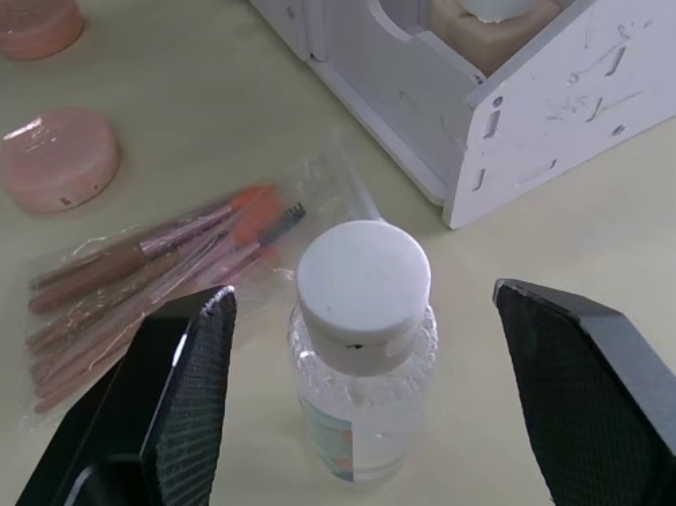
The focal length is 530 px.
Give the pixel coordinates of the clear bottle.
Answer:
[360, 351]

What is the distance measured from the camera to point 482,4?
169mm

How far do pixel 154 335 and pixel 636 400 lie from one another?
2.50 inches

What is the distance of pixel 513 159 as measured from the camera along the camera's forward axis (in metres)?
0.20

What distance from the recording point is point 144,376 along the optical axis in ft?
0.22

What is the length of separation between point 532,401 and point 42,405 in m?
0.16

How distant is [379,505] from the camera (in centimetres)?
15.5

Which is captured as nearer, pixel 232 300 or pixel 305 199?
pixel 232 300

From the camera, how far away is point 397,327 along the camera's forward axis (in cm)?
8.8

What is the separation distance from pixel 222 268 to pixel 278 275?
0.071 ft

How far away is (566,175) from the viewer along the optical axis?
0.23 meters

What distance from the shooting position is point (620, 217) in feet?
0.71

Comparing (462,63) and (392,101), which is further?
(392,101)

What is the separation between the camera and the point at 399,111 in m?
0.21

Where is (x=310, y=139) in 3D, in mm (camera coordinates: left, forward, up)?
(13, 251, 54)

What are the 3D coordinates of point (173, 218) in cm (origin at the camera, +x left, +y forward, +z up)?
(7.2, 22.6, 1.5)

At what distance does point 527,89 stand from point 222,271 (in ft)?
0.41

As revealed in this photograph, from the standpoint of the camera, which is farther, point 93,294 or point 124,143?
point 124,143
